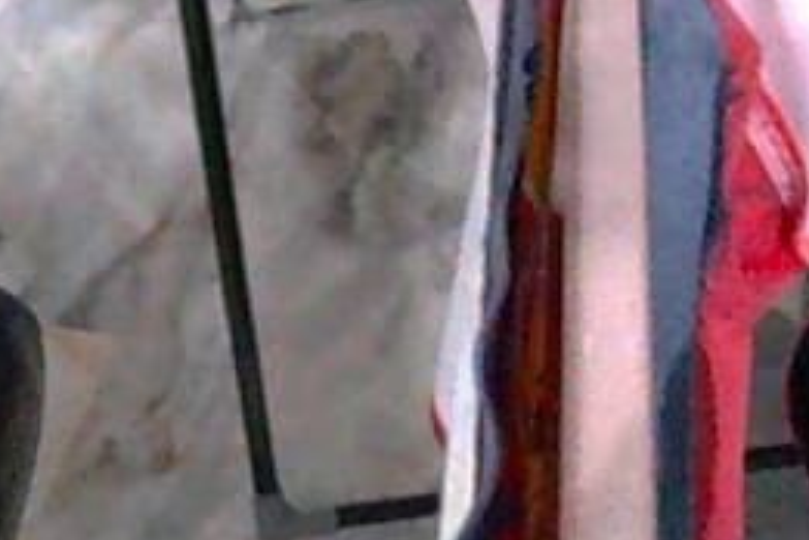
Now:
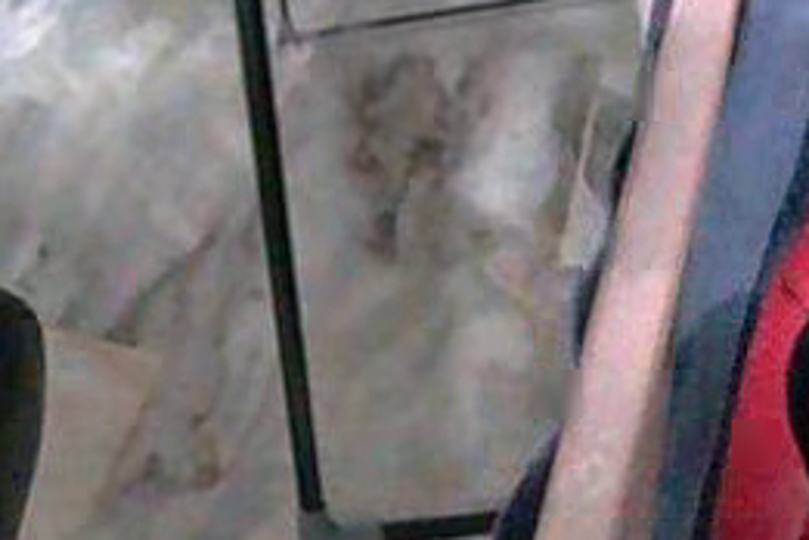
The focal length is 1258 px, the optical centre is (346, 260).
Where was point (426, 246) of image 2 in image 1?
[382, 226]
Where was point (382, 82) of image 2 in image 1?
[337, 60]
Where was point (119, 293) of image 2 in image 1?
[73, 277]
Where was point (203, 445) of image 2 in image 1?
[158, 430]
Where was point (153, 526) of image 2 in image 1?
[109, 512]
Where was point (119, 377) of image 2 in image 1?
[75, 362]
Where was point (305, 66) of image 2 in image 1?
[259, 45]
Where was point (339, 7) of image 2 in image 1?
out of view
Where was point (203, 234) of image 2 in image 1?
[157, 217]
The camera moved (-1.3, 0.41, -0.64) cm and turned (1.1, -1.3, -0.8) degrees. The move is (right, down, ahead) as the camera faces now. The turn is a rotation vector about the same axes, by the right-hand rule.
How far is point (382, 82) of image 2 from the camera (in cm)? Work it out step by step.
In image 1: (337, 60)
Lens distortion: small
With the camera's turn undone = (337, 60) rotated by (-1.1, 1.3, 0.8) degrees = (368, 85)
Disparity in x = 368 - 382 = -14 px
Pixels from centre = 368 - 346 = 22 px
Depth = (focal length × move right - pixels from centre × move ahead) / disparity = (1258 × (-1.3) - 22 × (-0.64)) / (-14) = (-1635.4 - (-14.08)) / (-14) = -1621.32 / (-14) = 115.8 cm
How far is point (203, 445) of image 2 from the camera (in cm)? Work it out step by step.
In image 1: (158, 430)
Lens distortion: small
With the camera's turn undone = (158, 430) rotated by (-1.1, 1.3, 0.8) degrees = (184, 452)
Disparity in x = 184 - 203 = -19 px
Pixels from centre = 184 - 346 = -162 px
Depth = (focal length × move right - pixels from centre × move ahead) / disparity = (1258 × (-1.3) - (-162) × (-0.64)) / (-19) = (-1635.4 - 103.68) / (-19) = -1739.08 / (-19) = 91.5 cm
